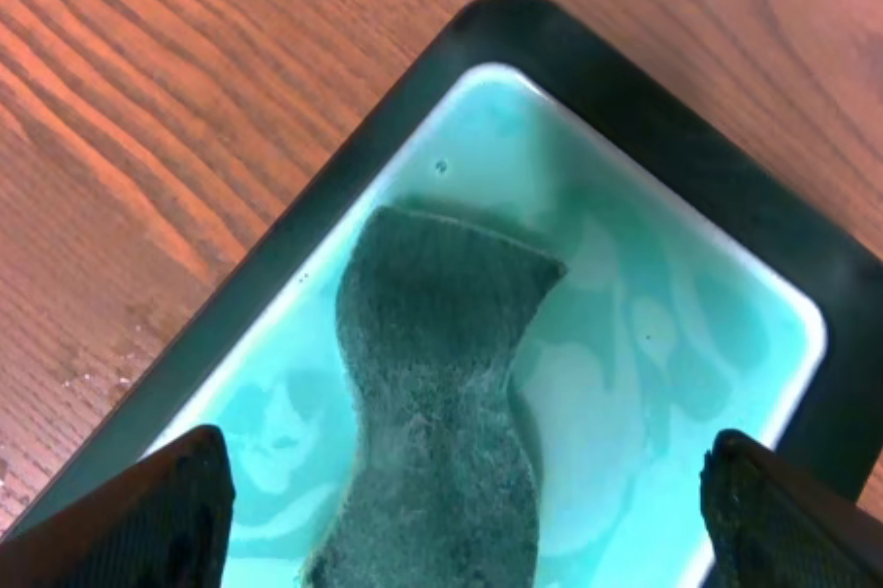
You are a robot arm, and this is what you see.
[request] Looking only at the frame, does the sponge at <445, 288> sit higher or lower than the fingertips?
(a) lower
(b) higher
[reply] b
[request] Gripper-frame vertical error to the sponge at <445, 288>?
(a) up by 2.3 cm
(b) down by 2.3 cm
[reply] b
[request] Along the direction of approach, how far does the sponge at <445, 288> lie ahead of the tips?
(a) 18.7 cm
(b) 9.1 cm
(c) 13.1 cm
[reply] b
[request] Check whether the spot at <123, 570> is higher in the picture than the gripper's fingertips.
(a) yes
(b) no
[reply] b
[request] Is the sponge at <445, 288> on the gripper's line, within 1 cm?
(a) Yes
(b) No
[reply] b
